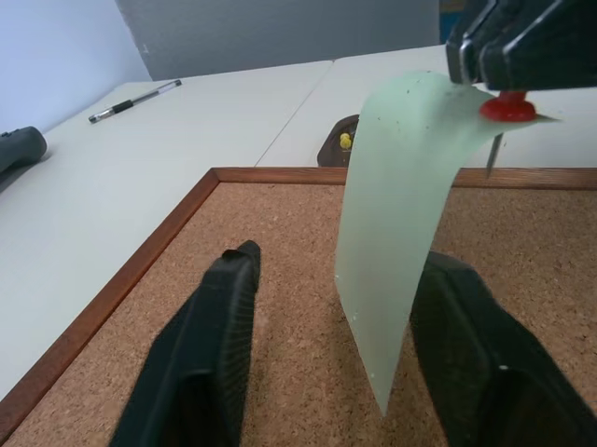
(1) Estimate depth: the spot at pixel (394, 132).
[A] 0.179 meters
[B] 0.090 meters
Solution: [B] 0.090 meters
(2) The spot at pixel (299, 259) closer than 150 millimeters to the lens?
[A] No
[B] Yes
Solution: [A] No
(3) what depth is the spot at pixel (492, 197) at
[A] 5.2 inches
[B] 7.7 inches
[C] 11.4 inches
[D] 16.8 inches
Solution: [B] 7.7 inches
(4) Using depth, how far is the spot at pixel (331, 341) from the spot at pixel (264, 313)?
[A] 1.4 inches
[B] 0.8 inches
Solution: [A] 1.4 inches
